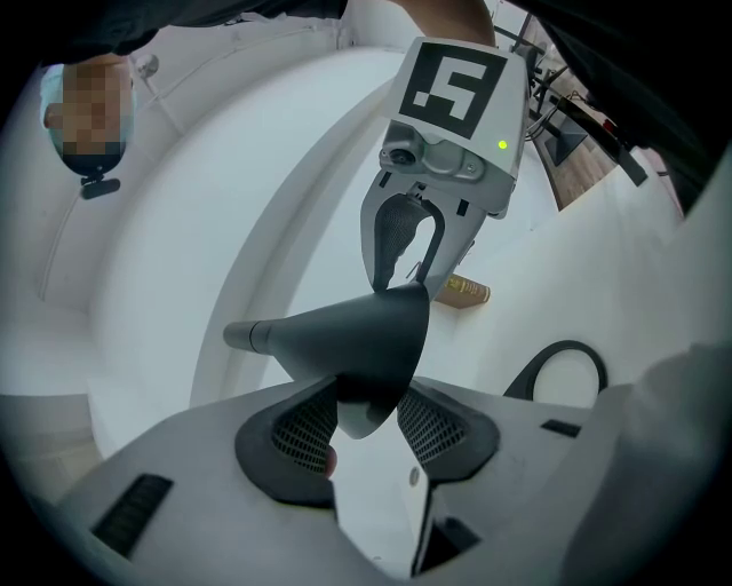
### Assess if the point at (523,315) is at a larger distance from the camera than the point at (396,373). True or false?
true

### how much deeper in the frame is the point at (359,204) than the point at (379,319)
approx. 54.9 cm

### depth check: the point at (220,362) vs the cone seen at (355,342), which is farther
the point at (220,362)

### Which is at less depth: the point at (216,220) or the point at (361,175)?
the point at (216,220)

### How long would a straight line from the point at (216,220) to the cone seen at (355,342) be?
approx. 68.8 cm

